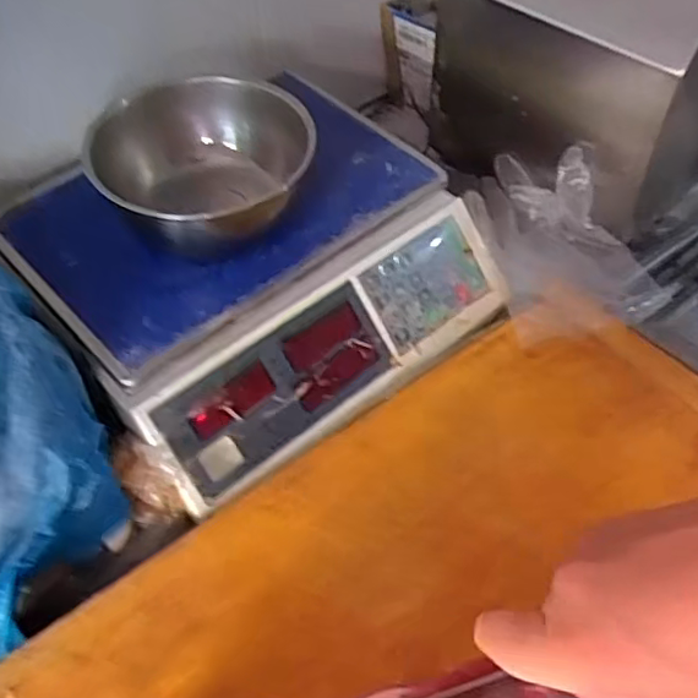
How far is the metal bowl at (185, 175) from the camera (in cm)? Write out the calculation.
Edge pixels: (82, 157), (314, 157)
Real span: about 17.4 cm
Span in the image = 314 - 82 = 232 px
Focal length: about 730 px
Distance = focal length * real span / span in the image = 730 * 17.4 / 232 = 54.7 cm
